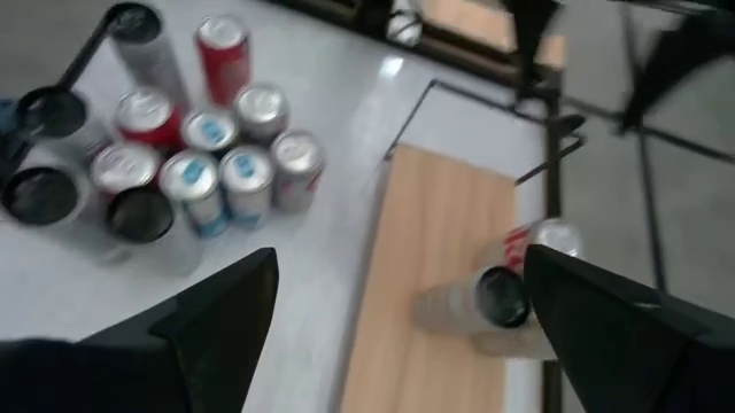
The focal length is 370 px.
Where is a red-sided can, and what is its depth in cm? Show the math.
Pixel: (223, 38)
Endpoints: (202, 62), (249, 60)
Size in the image = sqrt((249 - 202)**2 + (62 - 60)**2) = 47 px
True size ~ 5.5 cm
Distance from the camera = focal length * true size / size in the image = 370 * 5.5 / 47 = 43.3 cm
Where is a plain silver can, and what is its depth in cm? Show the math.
Pixel: (296, 150)
Endpoints: (277, 172), (323, 169)
Size in the image = sqrt((323 - 277)**2 + (172 - 169)**2) = 46 px
True size ~ 5.1 cm
Distance from the camera = focal length * true size / size in the image = 370 * 5.1 / 46 = 41.0 cm
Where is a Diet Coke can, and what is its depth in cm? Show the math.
Pixel: (552, 233)
Endpoints: (485, 262), (578, 232)
Size in the image = sqrt((578 - 485)**2 + (262 - 232)**2) = 98 px
True size ~ 11.2 cm
Distance from the camera = focal length * true size / size in the image = 370 * 11.2 / 98 = 42.3 cm
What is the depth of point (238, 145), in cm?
40.1
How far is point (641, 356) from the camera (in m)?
0.07
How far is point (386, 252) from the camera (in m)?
0.48
